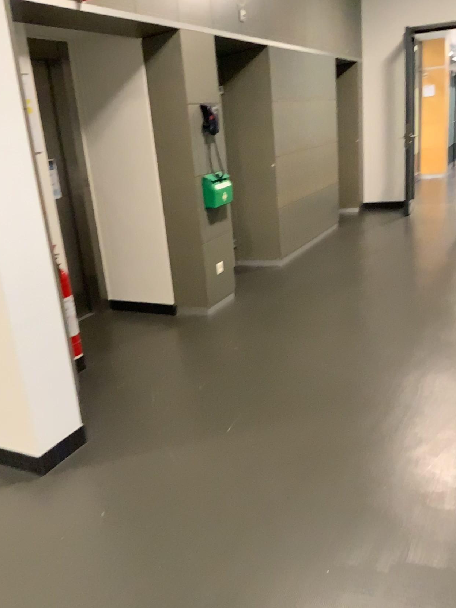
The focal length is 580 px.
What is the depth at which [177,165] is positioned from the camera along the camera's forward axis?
4.39m

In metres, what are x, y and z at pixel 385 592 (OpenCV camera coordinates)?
(0.50, 0.91, 1.83)

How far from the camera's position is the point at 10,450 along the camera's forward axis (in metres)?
2.69

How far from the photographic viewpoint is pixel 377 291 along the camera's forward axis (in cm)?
496

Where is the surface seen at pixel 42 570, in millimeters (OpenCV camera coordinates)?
(-652, 941, 2063)

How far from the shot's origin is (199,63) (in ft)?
14.3

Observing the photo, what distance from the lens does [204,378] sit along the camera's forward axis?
140 inches

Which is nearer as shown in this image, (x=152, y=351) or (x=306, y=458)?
(x=306, y=458)

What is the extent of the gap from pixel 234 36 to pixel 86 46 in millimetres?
1153

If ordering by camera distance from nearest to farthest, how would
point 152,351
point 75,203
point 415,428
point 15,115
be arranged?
point 15,115 < point 415,428 < point 152,351 < point 75,203

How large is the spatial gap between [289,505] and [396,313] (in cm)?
246

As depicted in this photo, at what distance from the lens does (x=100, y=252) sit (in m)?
4.84

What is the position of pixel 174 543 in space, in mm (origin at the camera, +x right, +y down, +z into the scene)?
(-195, 877, 2139)

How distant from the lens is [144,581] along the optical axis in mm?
1966

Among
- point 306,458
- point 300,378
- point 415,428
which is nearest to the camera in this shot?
point 306,458

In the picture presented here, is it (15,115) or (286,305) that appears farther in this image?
(286,305)

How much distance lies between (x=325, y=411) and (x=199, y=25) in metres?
2.94

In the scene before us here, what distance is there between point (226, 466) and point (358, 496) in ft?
1.96

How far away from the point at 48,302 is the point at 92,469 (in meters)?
0.79

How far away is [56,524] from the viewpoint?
90.9 inches

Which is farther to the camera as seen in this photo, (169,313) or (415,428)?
(169,313)

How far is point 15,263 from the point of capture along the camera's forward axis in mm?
2460

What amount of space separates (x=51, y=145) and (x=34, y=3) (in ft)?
5.58
